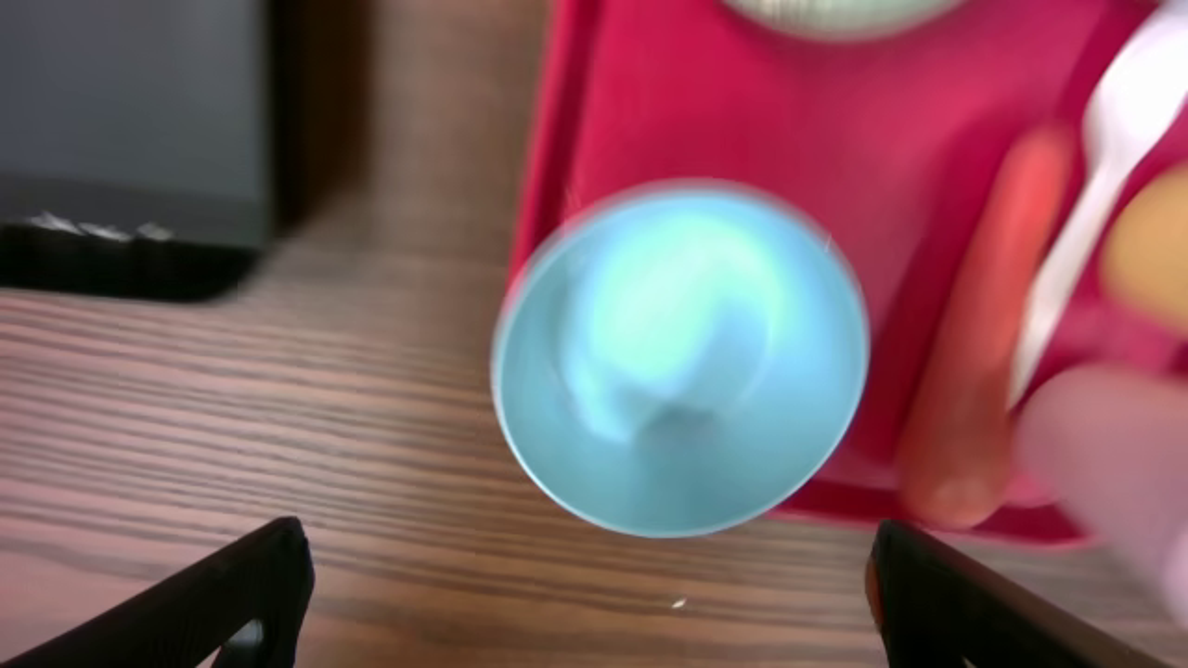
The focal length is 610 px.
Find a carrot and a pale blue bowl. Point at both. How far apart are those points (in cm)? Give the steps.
Carrot: pixel (955, 438), depth ~ 22.5 cm
Pale blue bowl: pixel (682, 351), depth ~ 23.6 cm
Offset in the image plane ~ 10.7 cm
Depth offset = 23.6 - 22.5 = 1.1 cm
Total distance = sqrt(offset in the image plane**2 + depth offset**2) = sqrt(10.7**2 + 1.1**2) = 10.8 cm
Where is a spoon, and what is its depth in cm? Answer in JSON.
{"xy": [1136, 102], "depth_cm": 20.9}
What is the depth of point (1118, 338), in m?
0.251
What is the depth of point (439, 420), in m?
0.244
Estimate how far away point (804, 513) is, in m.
0.251
